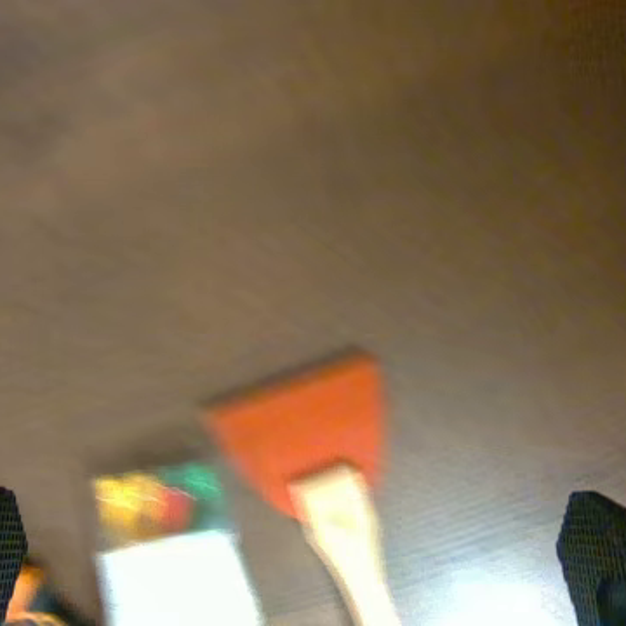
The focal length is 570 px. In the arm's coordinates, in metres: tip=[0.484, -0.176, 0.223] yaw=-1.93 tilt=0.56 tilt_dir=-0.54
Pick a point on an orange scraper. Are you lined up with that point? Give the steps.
Orange scraper: at (296, 428)
Going straight down, the gripper lands at: (243, 419)
Error right in the image ~ 0.031 m
Error up in the image ~ -0.005 m
Image right, in the arm's axes = (cos(yaw), sin(yaw)) = (cos(-1.93), sin(-1.93)) = (-0.352, -0.936)
Image up, in the arm's axes = (-sin(yaw), cos(yaw)) = (0.936, -0.352)
Move = error right * image right + error up * image up = 0.031 * (-0.352, -0.936) + (-0.005) * (0.936, -0.352) = (-0.016, -0.027) m
New position = tip + move = (0.484, -0.176) + (-0.016, -0.027) = (0.468, -0.203) m
Length of the move = sqrt((-0.016)**2 + (-0.027)**2) = 0.031 m
Lined up (within 0.02 m)? 0.031 >= 0.02, so no
